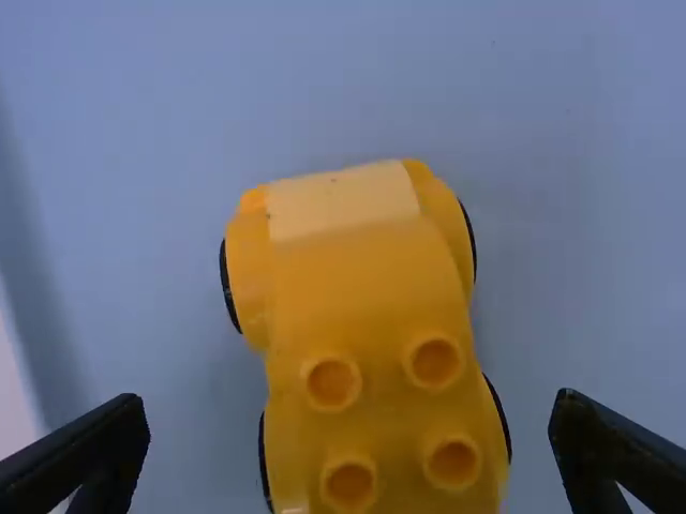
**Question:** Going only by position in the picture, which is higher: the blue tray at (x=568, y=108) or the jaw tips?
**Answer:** The blue tray at (x=568, y=108).

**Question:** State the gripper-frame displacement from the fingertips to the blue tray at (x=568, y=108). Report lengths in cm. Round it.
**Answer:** Right: 7 cm, up: 6 cm and forward: 7 cm.

